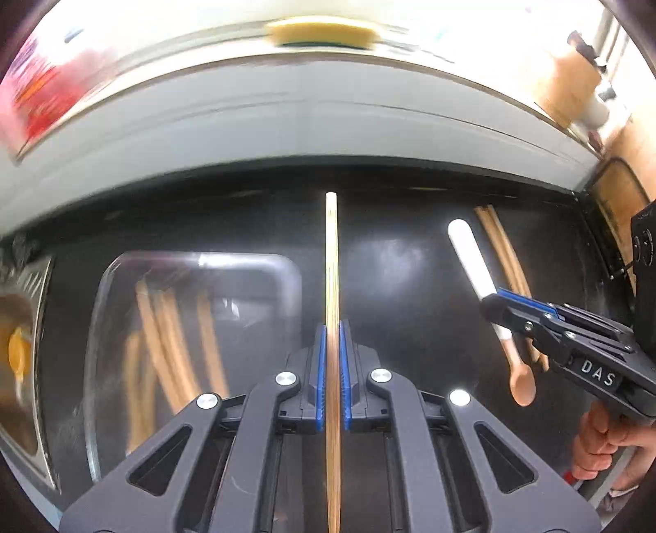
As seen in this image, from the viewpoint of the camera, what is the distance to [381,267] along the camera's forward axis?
0.29 metres

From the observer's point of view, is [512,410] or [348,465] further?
[512,410]

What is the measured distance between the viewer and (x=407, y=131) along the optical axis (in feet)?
0.85

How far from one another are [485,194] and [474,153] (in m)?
0.12

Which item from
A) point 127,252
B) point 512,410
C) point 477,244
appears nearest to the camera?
point 512,410

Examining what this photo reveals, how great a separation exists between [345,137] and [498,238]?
0.28 metres

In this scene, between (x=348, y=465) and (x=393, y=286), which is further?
(x=393, y=286)

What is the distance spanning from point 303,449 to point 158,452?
0.19 metres

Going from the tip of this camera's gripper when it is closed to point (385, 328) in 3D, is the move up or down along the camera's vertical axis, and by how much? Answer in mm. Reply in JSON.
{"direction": "down", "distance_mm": 28}

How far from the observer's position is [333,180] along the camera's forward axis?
0.33 meters

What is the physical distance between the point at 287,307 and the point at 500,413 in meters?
0.29

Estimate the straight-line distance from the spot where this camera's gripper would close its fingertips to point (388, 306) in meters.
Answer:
0.15

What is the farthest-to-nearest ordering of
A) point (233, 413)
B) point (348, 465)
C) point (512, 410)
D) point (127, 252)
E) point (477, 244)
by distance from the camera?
point (477, 244) → point (127, 252) → point (512, 410) → point (348, 465) → point (233, 413)

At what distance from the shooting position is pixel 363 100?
0.712ft

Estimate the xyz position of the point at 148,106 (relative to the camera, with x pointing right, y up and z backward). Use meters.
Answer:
(-0.180, 0.164, -0.165)

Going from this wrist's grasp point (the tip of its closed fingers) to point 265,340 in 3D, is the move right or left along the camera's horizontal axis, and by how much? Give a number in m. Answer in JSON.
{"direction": "left", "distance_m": 0.061}

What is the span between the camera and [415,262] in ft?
0.98

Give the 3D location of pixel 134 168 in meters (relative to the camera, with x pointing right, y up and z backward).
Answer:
(-0.238, 0.126, -0.226)

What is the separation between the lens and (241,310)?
0.818 ft

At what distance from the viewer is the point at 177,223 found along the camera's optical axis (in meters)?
0.29

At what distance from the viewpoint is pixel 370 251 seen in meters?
0.30

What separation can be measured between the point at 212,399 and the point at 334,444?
5.9 centimetres

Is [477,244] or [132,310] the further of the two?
[477,244]

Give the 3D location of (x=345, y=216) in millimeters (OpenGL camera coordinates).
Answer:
(24, 69, -319)

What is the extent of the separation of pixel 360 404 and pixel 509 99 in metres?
0.40

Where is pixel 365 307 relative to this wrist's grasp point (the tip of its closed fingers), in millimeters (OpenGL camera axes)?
(41, -6, -137)

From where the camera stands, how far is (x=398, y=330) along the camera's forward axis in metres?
0.26
